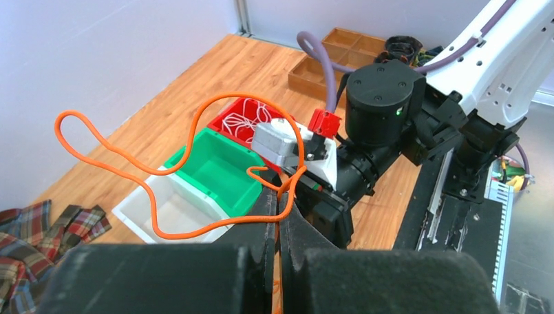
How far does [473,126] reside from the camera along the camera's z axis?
508 mm

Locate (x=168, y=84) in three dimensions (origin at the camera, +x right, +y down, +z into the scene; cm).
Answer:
(-31.3, -21.0, 86.2)

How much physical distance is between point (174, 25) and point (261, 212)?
2.753 feet

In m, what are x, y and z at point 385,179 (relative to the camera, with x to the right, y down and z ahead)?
(0.221, 0.046, 0.605)

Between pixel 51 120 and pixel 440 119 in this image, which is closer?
pixel 440 119

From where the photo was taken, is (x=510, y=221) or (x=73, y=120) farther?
(x=73, y=120)

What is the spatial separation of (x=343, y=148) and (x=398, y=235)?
12.24 inches

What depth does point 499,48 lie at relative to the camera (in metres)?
0.291

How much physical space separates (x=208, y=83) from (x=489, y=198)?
0.728m

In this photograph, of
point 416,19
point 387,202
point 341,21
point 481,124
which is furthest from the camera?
point 341,21

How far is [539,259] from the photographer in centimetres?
47.9

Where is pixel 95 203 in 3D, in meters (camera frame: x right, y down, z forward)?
(-0.385, 0.099, 0.627)

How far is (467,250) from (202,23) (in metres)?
0.882

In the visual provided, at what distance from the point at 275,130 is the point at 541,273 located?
526mm

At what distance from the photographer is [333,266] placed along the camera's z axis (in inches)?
1.30

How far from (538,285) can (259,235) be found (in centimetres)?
58.2

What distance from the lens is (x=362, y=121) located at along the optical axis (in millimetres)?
264

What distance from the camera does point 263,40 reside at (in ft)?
3.444

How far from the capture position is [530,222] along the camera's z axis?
0.518 meters

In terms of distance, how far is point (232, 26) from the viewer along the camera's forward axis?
1020 mm

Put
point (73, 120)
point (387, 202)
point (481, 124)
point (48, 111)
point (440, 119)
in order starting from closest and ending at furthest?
point (440, 119)
point (481, 124)
point (387, 202)
point (48, 111)
point (73, 120)

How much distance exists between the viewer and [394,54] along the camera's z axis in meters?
0.747
